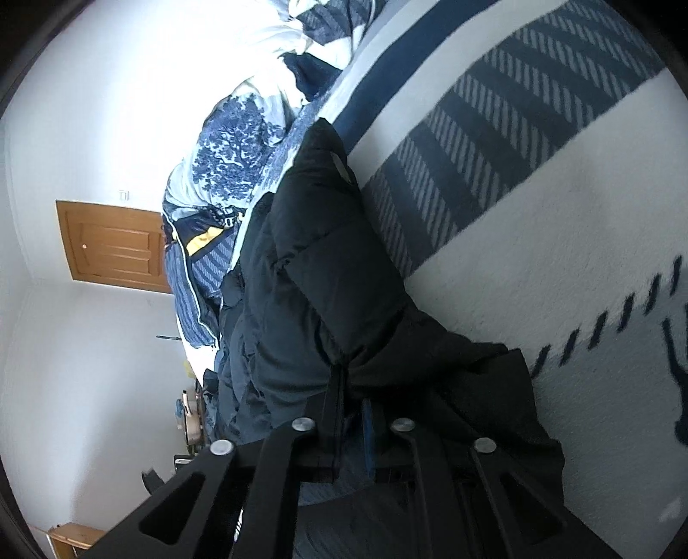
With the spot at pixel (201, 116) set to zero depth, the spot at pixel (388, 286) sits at -98.9 centimetres.
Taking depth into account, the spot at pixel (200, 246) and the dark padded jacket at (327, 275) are 76.8 centimetres apart.
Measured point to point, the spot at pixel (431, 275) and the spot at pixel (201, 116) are 174.3 centimetres apart.
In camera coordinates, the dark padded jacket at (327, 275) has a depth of 13.3 centimetres.
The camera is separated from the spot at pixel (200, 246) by 72.8 centimetres.
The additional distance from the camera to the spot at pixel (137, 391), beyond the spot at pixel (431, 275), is 148.9 centimetres.
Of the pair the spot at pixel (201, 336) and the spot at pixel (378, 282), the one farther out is the spot at pixel (201, 336).
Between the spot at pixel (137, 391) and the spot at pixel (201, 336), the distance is 165.1 centimetres.
